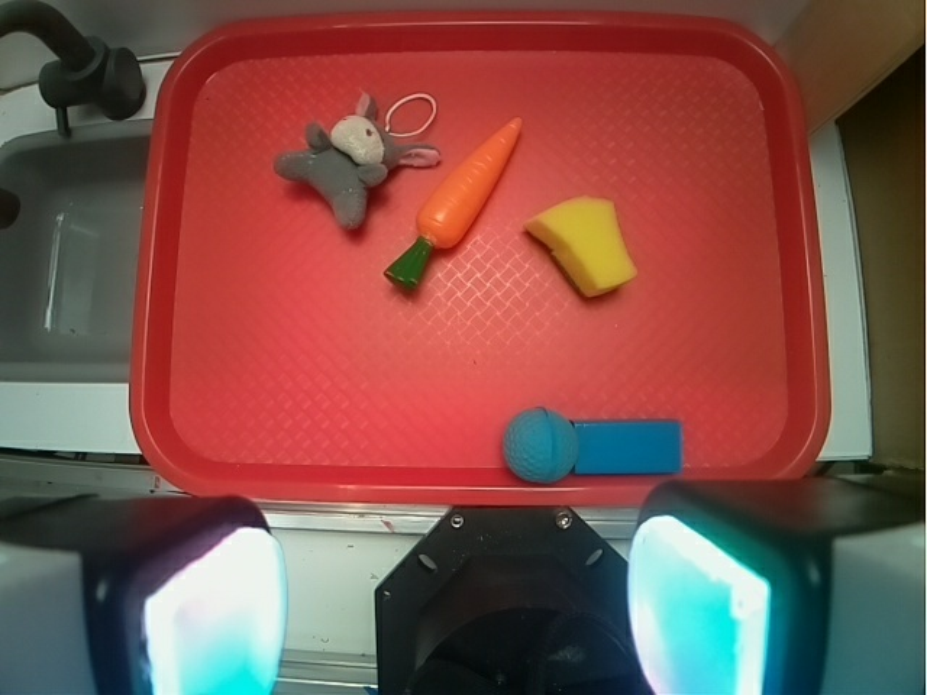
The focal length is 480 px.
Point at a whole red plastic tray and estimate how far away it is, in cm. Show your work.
Pixel: (175, 362)
Edges: (139, 256), (818, 261)
Size in pixels = √((818 - 139)² + (261 - 256)²) = 679 px
True size ≈ 37.9 cm
Depth = focal length · true size / size in pixels = 480 · 37.9 / 679 = 26.8 cm
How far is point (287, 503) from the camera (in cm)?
25.4
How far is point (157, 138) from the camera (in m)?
0.27
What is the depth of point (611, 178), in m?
0.27
